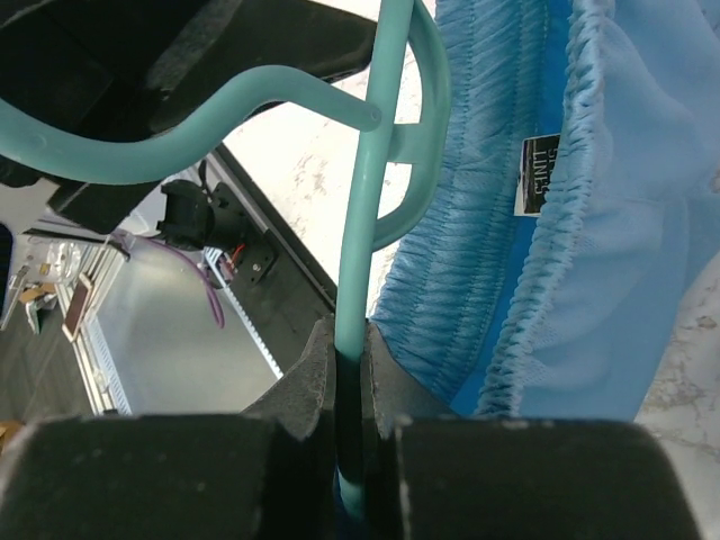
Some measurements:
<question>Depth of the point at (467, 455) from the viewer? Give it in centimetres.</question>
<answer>~3.3cm.</answer>
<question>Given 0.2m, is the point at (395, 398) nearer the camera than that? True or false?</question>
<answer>True.</answer>
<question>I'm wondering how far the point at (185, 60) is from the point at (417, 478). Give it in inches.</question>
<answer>~6.0in.</answer>
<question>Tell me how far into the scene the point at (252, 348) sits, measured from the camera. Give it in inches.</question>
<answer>~25.1in.</answer>
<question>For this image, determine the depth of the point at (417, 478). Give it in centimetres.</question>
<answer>~3.3cm.</answer>
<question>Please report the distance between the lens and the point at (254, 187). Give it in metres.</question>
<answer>~0.686m.</answer>
